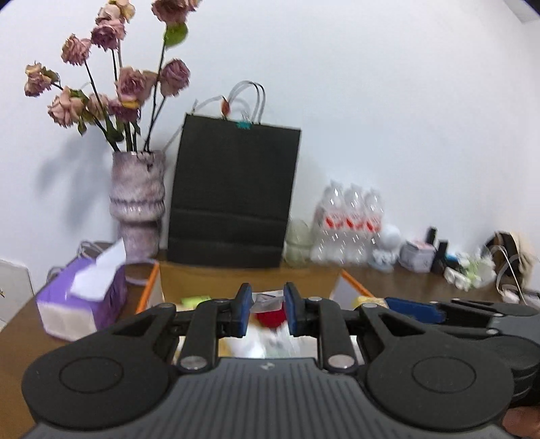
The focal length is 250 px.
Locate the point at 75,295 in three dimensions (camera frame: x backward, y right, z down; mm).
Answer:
(-233, -236, 84)

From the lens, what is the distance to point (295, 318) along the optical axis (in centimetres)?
9.5

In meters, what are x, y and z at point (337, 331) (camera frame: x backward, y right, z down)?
(-0.075, 0.023, 0.034)

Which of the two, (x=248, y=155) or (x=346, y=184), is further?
(x=346, y=184)

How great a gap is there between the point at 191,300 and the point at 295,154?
1.141 ft

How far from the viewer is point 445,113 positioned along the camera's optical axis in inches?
26.06

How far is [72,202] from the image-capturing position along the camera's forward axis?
1.807ft

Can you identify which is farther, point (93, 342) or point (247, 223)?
point (247, 223)

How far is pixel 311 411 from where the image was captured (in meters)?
0.042

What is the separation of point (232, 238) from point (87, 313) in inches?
13.68

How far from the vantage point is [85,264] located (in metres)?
0.316

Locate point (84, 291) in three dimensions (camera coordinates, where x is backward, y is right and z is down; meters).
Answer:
(-0.241, -0.224, 0.079)

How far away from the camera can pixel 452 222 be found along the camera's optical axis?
2.572 feet

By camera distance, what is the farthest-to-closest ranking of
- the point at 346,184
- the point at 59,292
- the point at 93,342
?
1. the point at 346,184
2. the point at 59,292
3. the point at 93,342

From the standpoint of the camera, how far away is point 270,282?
0.420 metres

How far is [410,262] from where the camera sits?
71.3 cm

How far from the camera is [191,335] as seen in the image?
0.235 ft

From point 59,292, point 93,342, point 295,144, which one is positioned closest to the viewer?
point 93,342

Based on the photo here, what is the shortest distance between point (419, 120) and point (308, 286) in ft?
2.130

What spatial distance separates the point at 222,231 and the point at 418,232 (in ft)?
2.167

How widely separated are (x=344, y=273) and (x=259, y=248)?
0.196 m

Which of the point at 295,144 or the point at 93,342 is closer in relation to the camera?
the point at 93,342

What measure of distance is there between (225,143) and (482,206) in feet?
3.517
